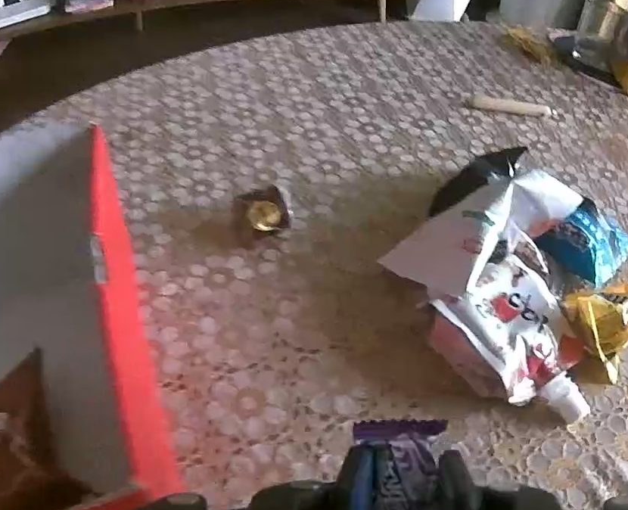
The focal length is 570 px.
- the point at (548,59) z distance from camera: 24 inches
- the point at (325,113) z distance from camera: 19 inches
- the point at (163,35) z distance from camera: 66 inches
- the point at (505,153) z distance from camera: 15 inches
